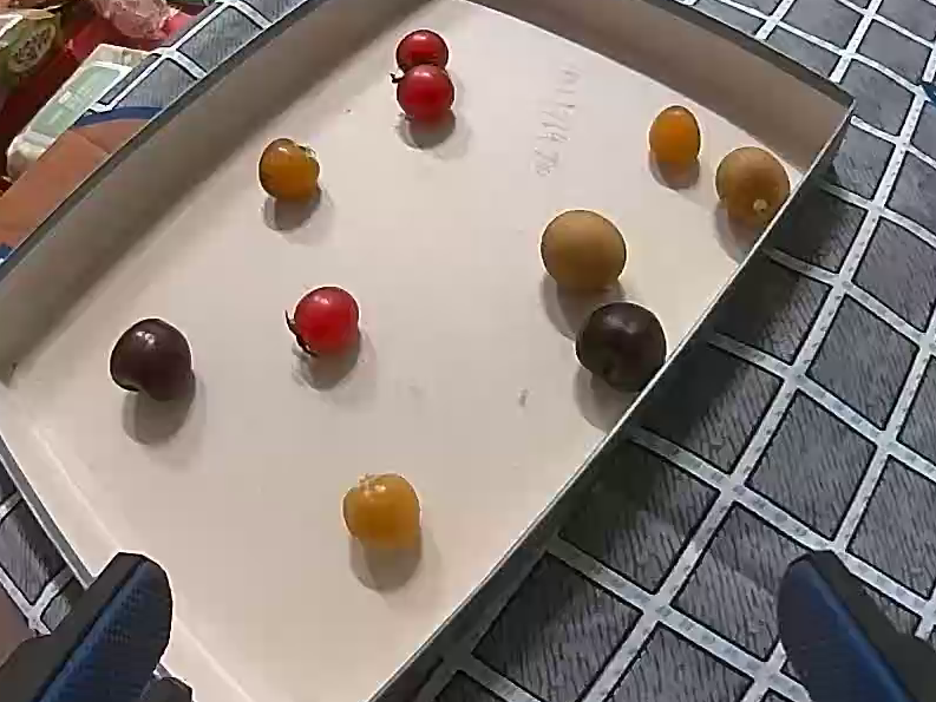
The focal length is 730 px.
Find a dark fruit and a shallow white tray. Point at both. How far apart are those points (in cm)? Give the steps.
Dark fruit: at (623, 343), depth ~ 20.7 cm
Shallow white tray: at (466, 392), depth ~ 22.7 cm
Difference across the image ~ 4.8 cm
Depth difference = 22.7 - 20.7 = 2.0 cm
Total distance = sqrt(difference across the image**2 + depth difference**2) = sqrt(4.8**2 + 2.0**2) = 5.2 cm
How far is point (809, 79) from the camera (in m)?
0.237
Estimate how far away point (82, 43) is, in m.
0.609
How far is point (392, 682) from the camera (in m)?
0.160
